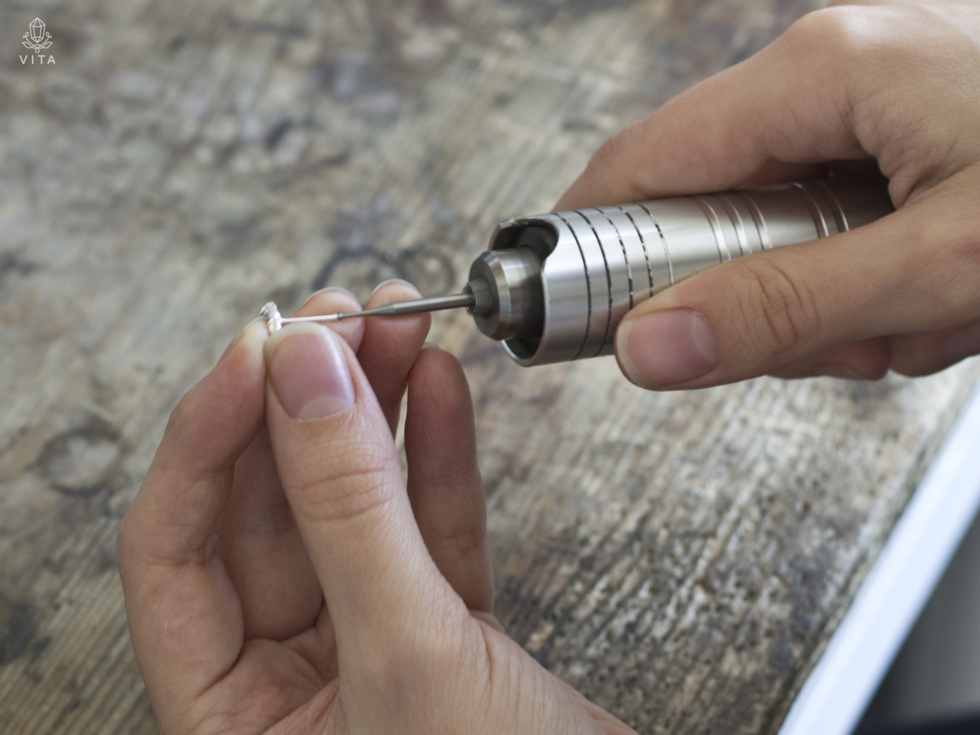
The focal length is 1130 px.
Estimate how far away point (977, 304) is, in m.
0.20
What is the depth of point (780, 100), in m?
0.22
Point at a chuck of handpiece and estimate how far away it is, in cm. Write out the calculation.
Pixel: (507, 294)
Endpoints: (502, 250), (512, 338)
Apparent span = √((512 - 502)² + (338 - 250)²) = 89 px
Real span ≈ 1.6 cm
Depth = focal length × real span / apparent span = 1130 × 1.6 / 89 = 20.3 cm
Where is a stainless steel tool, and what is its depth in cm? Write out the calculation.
Pixel: (625, 262)
Endpoints: (272, 326), (885, 188)
Apparent span = √((885 - 272)² + (326 - 188)²) = 628 px
Real span ≈ 11.6 cm
Depth = focal length × real span / apparent span = 1130 × 11.6 / 628 = 20.9 cm
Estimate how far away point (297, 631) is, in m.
0.23
